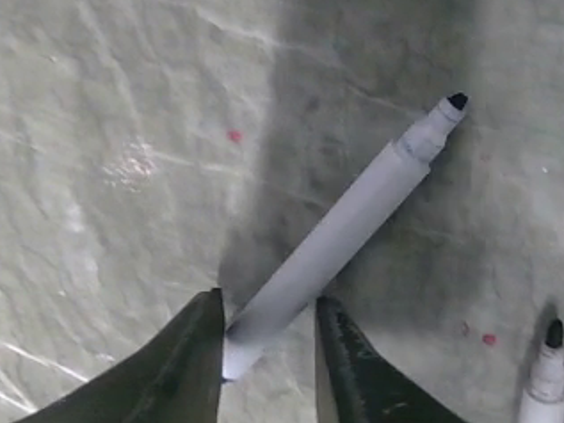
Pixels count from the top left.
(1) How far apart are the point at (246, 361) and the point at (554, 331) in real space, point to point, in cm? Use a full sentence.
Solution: distance from the point at (246, 361) to the point at (554, 331) is roughly 6 cm
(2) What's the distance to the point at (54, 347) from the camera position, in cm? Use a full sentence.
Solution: The distance between the lens and the point at (54, 347) is 18 cm.
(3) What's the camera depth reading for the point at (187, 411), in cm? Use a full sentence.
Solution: The camera is separated from the point at (187, 411) by 10 cm.
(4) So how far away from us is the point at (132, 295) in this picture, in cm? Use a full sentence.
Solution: The distance between the camera and the point at (132, 295) comes out to 16 cm.
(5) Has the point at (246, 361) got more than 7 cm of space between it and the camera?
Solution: yes
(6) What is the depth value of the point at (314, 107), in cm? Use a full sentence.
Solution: The picture puts the point at (314, 107) at a depth of 13 cm.
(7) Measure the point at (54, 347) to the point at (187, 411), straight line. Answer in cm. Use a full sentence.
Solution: Measured point to point, the point at (54, 347) and the point at (187, 411) are 9 cm apart.
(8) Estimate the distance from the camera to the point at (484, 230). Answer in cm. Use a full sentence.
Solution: The point at (484, 230) sits 13 cm from the camera.
